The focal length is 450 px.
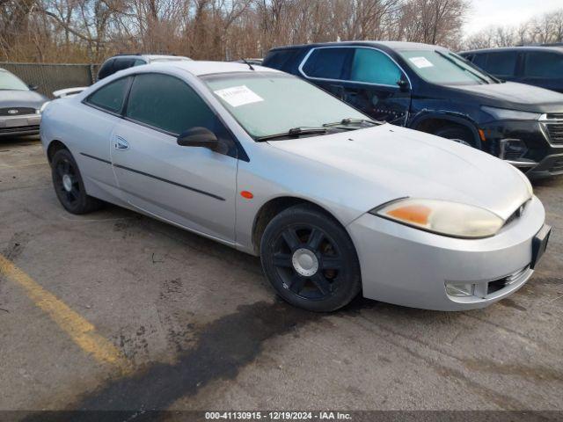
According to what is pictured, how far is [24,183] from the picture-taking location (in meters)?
5.71

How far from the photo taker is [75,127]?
13.5ft

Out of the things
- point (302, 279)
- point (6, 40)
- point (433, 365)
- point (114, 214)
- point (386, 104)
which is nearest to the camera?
point (433, 365)

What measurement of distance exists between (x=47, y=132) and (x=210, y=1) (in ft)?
57.5

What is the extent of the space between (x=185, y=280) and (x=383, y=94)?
3.67 metres

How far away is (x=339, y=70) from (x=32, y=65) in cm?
1301

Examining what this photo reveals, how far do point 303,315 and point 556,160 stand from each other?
3873 mm

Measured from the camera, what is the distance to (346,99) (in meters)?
5.97

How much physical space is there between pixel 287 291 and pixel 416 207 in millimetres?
968

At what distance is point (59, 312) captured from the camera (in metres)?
2.79

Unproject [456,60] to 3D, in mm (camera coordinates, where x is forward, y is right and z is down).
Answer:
(6215, 2402, -2065)

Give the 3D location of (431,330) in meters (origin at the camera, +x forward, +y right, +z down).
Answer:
(2.61, 0.86, 0.68)

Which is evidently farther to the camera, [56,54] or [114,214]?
[56,54]

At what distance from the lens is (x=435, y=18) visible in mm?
29812

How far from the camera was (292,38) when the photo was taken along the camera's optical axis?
2242 cm

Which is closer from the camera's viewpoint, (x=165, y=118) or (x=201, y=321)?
(x=201, y=321)

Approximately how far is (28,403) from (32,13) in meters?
20.3

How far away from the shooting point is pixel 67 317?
8.96ft

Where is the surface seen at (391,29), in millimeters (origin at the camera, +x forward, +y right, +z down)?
(29406, 7150, -11765)

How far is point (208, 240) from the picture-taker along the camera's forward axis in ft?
12.8

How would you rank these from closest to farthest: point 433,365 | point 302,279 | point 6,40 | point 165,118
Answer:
point 433,365, point 302,279, point 165,118, point 6,40

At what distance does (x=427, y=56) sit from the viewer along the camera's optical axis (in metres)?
5.91

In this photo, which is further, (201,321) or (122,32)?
(122,32)
